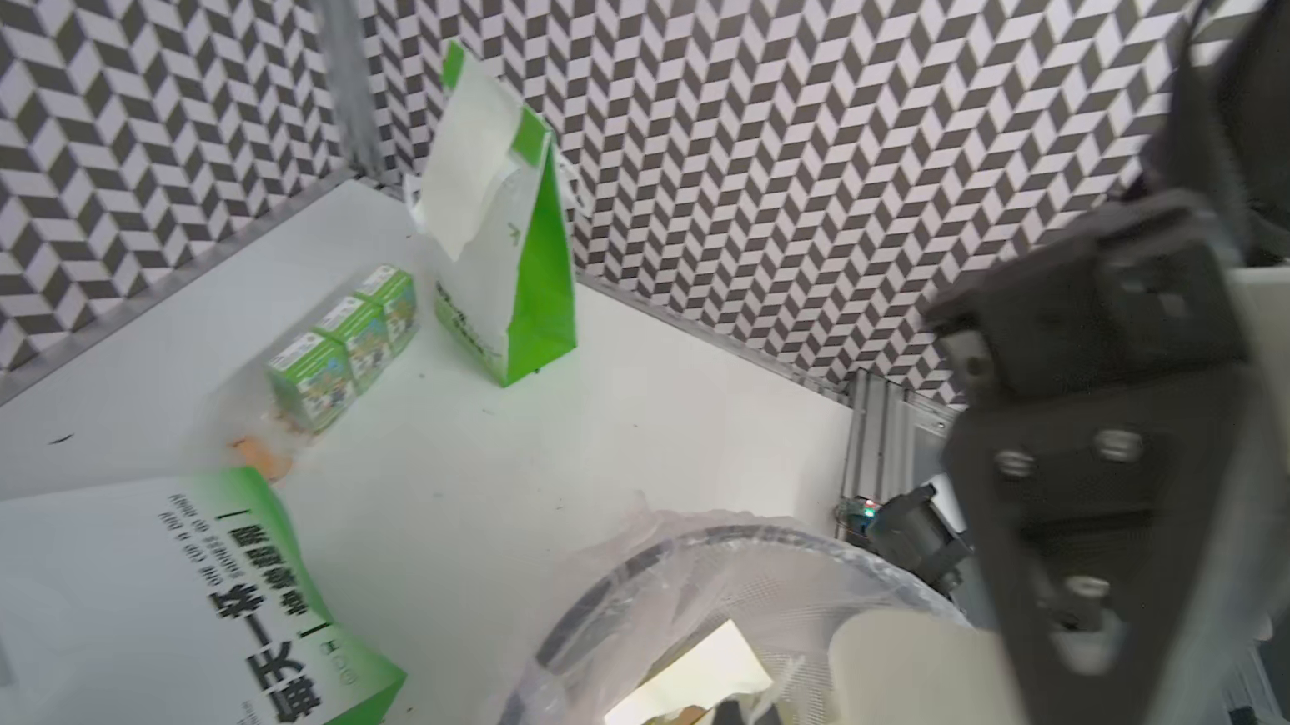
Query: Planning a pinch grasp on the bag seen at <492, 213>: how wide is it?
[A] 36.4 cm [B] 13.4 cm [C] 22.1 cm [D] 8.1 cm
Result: B
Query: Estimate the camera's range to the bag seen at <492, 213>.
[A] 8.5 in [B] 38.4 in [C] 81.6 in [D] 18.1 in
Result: D
